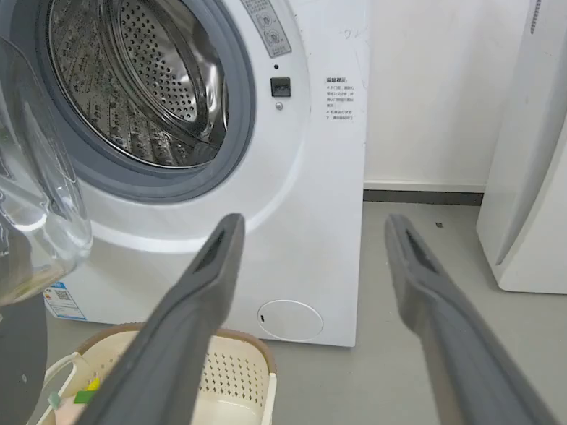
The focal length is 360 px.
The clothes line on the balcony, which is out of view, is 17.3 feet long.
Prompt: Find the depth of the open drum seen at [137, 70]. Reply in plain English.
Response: Roughly 82.0 centimeters from the viewpoint.

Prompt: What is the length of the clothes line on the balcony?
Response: The clothes line on the balcony is 17.3 feet long.

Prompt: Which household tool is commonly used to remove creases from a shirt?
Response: A clothes iron

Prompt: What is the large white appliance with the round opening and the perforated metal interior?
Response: It is a front-loading washing machine.

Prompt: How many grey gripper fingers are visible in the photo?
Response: Two fingers

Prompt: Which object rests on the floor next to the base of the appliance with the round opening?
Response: A cream-coloured basket with a brown rim rests on the floor next to it.

